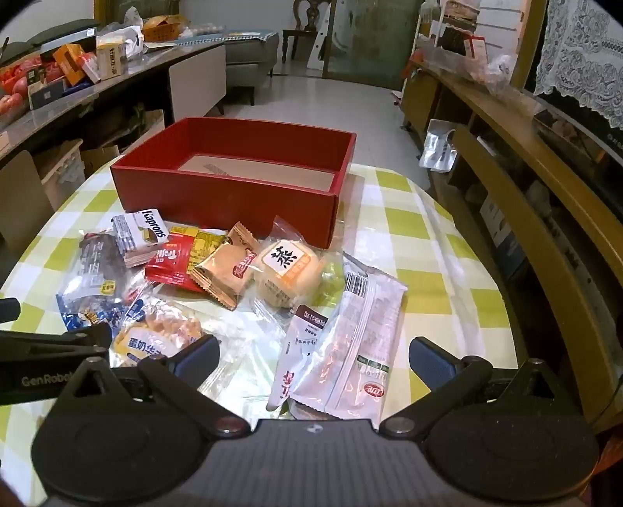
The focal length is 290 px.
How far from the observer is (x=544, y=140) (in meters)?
0.44

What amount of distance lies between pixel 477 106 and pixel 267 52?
1.19 metres

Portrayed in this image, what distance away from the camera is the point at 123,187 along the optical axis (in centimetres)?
29.5

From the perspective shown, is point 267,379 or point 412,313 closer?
point 267,379

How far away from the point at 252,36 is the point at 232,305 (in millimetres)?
1423

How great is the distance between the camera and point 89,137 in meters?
0.53

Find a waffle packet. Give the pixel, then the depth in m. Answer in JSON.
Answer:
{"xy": [156, 339], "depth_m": 0.196}

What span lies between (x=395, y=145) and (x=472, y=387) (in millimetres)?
1291

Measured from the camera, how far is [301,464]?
0.146ft

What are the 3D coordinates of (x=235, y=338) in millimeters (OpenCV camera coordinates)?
(-66, 57, 234)

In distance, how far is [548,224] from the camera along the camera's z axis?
34.0 cm

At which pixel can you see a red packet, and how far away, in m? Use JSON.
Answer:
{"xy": [171, 259], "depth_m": 0.246}

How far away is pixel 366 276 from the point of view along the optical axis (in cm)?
24.1

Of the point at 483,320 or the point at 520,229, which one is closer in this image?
the point at 483,320

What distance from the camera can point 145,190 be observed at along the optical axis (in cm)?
29.4

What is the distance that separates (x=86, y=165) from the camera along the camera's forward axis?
53.9 cm

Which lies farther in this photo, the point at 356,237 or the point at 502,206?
the point at 502,206

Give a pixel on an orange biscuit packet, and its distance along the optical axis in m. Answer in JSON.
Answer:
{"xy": [224, 271], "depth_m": 0.255}

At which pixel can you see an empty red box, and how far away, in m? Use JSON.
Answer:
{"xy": [234, 199], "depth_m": 0.281}

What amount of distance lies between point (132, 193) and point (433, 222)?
407mm

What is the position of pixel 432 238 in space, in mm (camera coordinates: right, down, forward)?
(147, -40, 339)

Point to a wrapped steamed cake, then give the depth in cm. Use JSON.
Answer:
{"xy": [286, 269], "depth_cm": 23.3}
